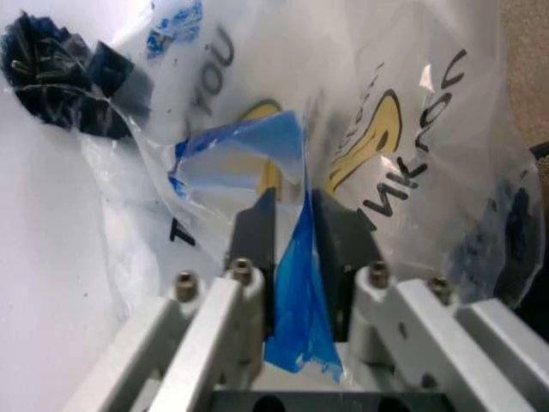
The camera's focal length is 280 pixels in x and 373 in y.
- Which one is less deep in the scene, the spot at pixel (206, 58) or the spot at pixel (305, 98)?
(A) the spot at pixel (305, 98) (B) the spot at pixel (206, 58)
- B
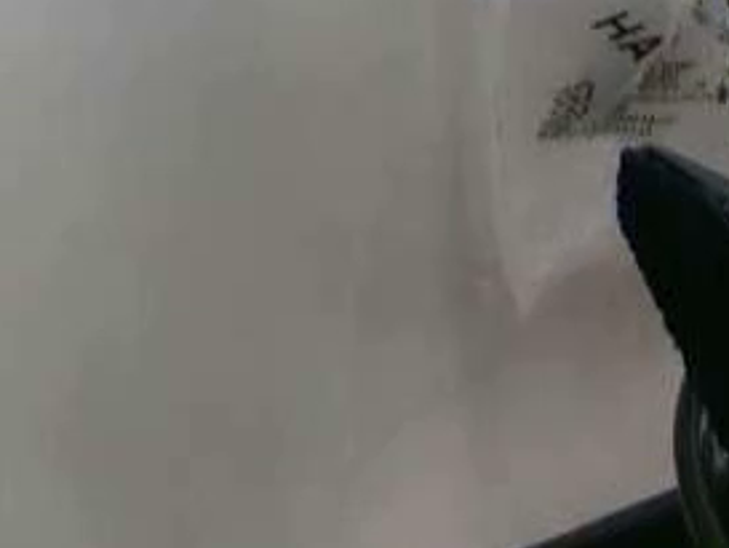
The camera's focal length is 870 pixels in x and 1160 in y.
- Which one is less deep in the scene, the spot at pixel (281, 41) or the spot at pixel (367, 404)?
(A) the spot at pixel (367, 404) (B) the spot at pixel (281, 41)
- B
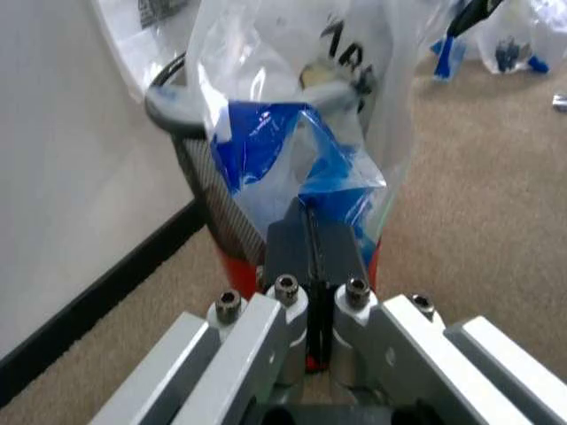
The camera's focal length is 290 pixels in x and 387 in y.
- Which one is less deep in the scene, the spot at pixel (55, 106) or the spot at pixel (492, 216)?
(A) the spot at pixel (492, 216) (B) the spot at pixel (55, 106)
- B
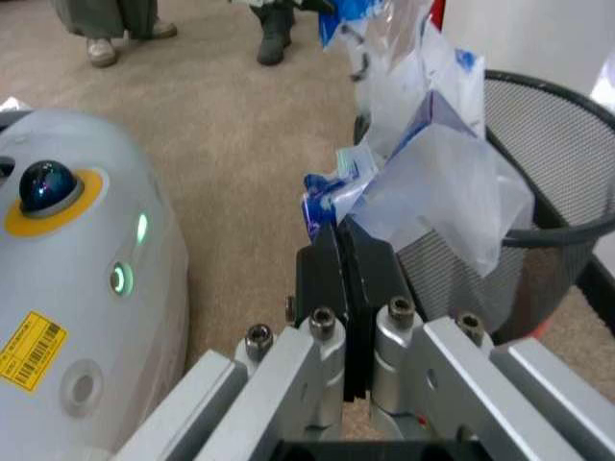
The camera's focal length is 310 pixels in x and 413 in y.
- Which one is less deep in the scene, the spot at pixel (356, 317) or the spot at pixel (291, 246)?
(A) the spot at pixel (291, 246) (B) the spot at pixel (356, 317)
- B
